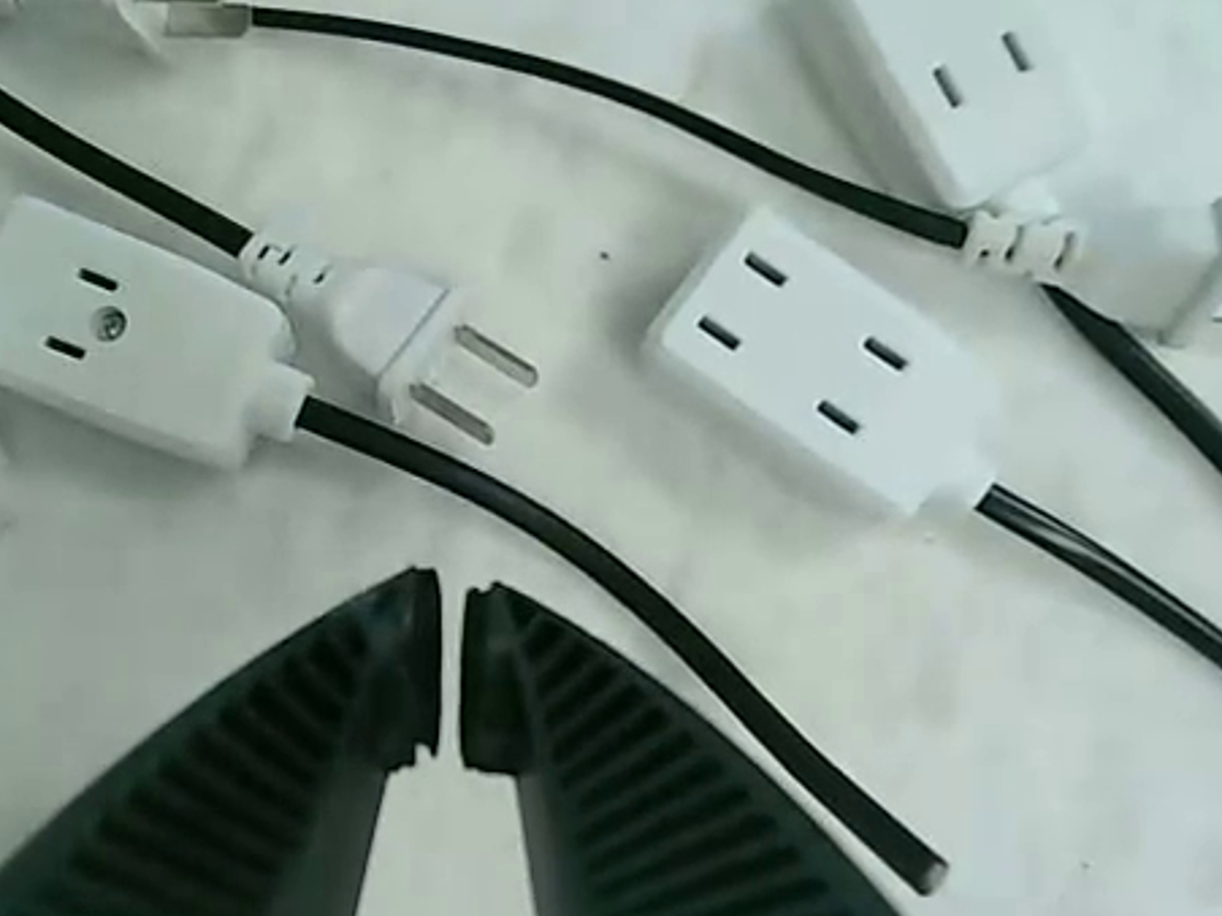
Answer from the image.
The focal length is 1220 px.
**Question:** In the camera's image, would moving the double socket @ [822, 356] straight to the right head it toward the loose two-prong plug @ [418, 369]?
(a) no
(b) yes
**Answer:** a

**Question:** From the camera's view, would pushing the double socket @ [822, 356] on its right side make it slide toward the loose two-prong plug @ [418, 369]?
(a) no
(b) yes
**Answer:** b

